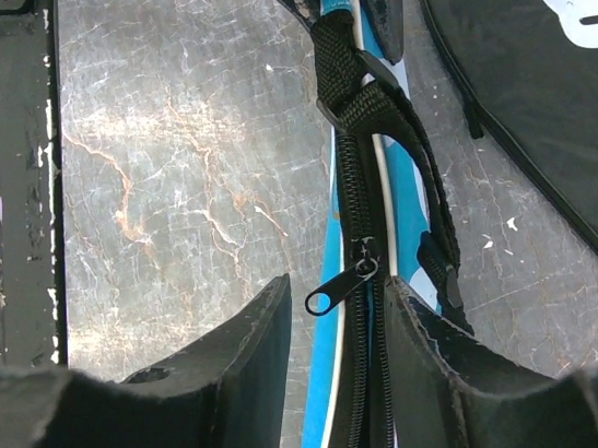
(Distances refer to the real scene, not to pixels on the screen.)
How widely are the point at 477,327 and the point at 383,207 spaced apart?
0.260 meters

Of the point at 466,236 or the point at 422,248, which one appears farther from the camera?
the point at 466,236

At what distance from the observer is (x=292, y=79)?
14.61 inches

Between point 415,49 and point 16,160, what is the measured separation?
0.319 meters

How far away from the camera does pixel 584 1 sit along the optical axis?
325mm

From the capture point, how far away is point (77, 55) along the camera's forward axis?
380 millimetres

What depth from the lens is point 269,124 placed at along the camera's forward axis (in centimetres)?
37.2

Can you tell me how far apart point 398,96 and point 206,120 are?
0.267 metres

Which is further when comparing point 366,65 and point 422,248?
point 422,248

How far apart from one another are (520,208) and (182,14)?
30.5cm

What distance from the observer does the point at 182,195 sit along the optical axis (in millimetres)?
374

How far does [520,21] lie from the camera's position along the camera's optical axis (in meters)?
0.337

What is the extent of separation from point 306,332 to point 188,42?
24.3 centimetres

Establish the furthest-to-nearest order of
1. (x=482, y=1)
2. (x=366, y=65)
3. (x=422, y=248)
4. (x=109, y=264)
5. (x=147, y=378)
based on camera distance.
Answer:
(x=109, y=264) > (x=482, y=1) > (x=422, y=248) > (x=366, y=65) > (x=147, y=378)

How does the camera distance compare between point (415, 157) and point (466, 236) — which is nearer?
point (415, 157)

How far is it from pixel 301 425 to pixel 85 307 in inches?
7.45

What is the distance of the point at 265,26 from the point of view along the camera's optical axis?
14.68 inches

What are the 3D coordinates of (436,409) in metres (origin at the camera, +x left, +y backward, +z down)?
(-0.019, -0.065, 0.026)

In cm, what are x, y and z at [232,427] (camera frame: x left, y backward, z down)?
(0.9, -6.6, 2.9)

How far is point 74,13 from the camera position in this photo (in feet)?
1.248

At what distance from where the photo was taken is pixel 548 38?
0.333m

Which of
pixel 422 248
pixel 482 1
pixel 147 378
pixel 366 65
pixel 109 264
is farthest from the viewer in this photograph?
pixel 109 264

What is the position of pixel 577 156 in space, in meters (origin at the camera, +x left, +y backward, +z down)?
(-0.210, -0.337, -0.051)
